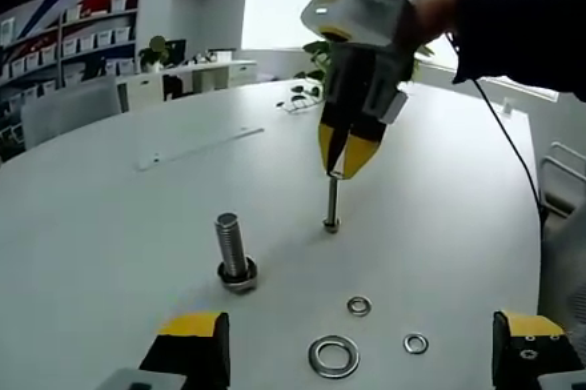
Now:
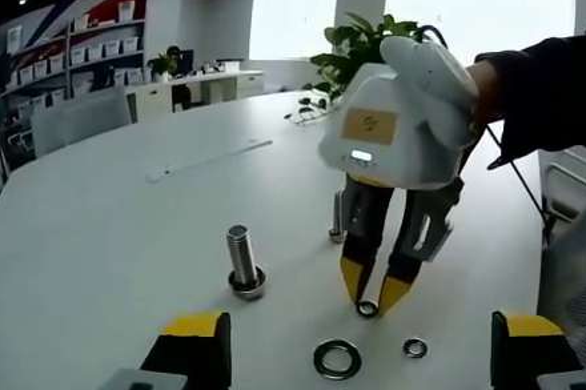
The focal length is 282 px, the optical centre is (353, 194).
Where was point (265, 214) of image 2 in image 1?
[257, 203]
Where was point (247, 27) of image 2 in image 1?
[239, 16]
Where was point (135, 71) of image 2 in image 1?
[126, 61]
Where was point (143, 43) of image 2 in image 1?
[135, 33]
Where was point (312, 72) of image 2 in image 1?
[305, 61]
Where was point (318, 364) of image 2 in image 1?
[314, 361]
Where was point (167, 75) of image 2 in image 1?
[158, 65]
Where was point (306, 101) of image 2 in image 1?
[299, 89]
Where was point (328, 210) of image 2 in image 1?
[322, 199]
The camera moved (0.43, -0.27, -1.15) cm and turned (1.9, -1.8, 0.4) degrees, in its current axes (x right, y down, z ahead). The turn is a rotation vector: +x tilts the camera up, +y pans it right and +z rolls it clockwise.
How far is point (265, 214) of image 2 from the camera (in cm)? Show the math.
In image 1: (257, 203)
Lens distortion: small
With the camera's turn undone = (257, 203) rotated by (-1.9, 1.8, -0.4) degrees = (267, 213)
Parallax in x = 267 - 265 = 2 px, too small to triangulate
Estimated depth: about 35.2 cm
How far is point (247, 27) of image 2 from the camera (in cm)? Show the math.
In image 1: (239, 16)
Lens distortion: too large to triangulate
Estimated depth: about 380.9 cm
